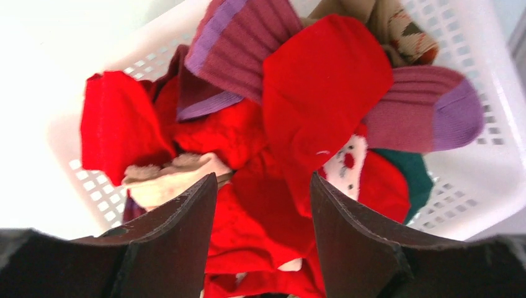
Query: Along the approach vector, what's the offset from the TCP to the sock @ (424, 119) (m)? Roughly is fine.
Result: Around 0.08 m.
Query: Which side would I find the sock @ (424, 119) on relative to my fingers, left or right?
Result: Right.
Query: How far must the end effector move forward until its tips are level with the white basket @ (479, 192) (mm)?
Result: Around 36 mm.
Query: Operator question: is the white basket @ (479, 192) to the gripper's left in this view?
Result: No.
